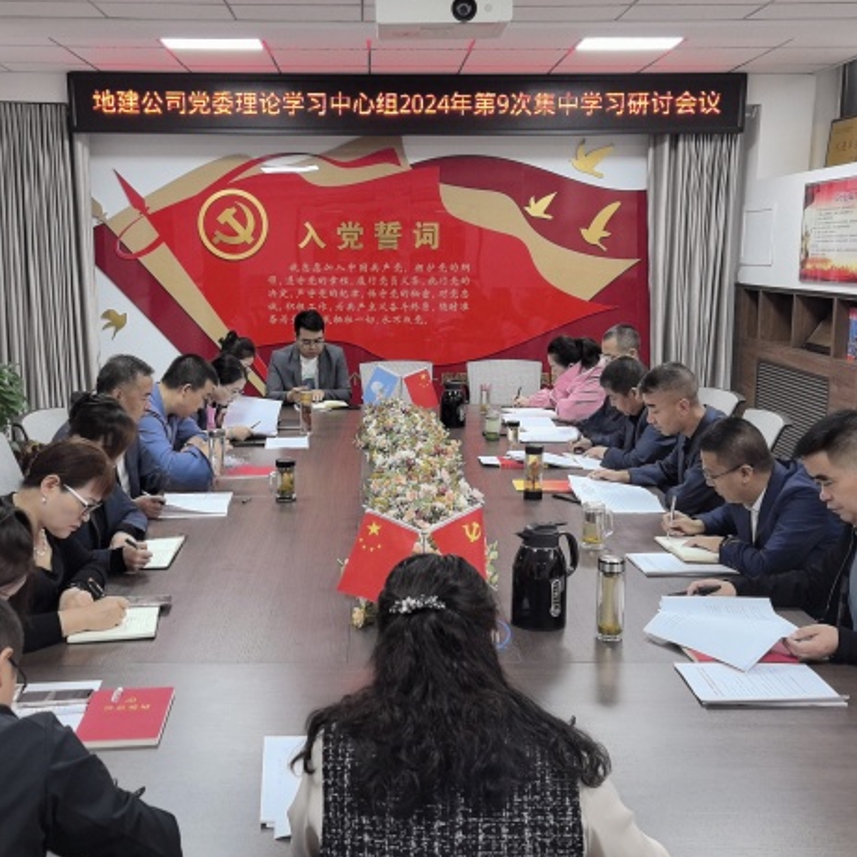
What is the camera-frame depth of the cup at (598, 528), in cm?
322.3
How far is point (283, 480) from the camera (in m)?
3.714
